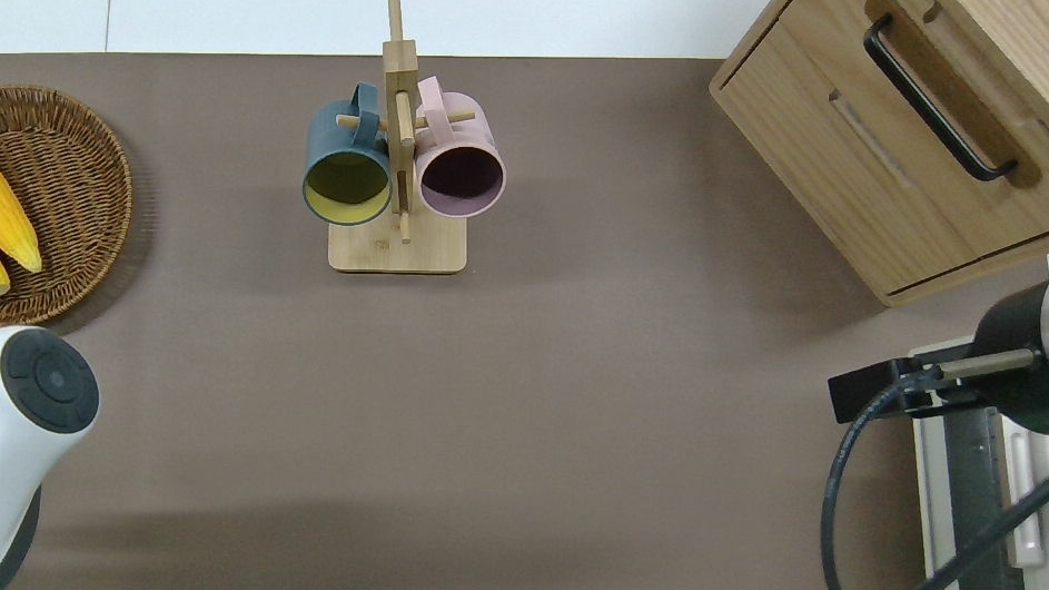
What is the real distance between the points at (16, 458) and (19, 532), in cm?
5.0
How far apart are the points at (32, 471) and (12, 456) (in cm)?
1.7
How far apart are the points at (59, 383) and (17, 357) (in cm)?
2.8
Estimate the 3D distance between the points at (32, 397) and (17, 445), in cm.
2.7
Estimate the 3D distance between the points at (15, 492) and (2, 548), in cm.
3.2
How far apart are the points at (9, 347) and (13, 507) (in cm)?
9.0
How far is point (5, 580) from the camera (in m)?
0.442
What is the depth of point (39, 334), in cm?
46.1
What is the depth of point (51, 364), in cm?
45.5
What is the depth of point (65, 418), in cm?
44.8
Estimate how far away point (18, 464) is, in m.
0.431
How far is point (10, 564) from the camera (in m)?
0.440
